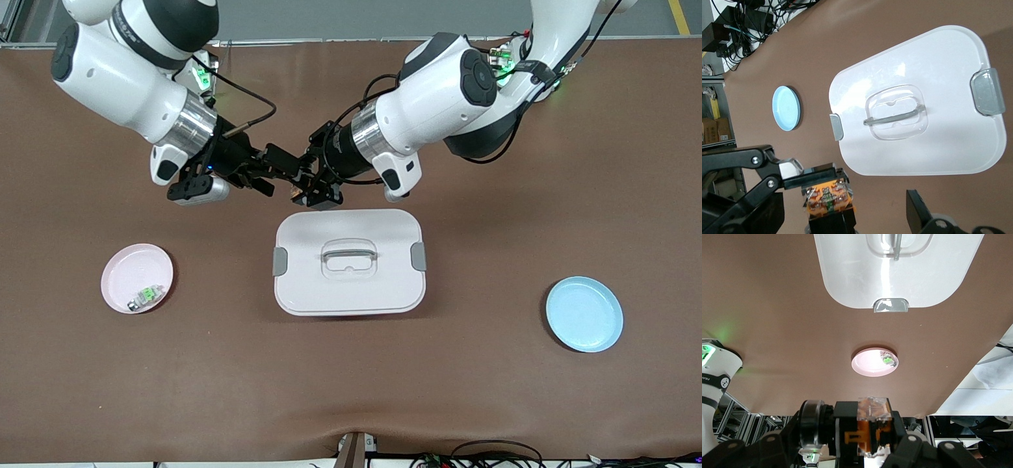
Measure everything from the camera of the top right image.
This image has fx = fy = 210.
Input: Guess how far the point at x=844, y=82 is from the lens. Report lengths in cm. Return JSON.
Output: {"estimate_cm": 45.2}
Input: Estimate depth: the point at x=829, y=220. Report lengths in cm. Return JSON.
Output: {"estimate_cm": 15.9}
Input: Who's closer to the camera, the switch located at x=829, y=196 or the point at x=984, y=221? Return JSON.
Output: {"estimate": "switch located at x=829, y=196"}
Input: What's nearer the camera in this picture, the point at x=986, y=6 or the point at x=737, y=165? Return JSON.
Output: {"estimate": "point at x=737, y=165"}
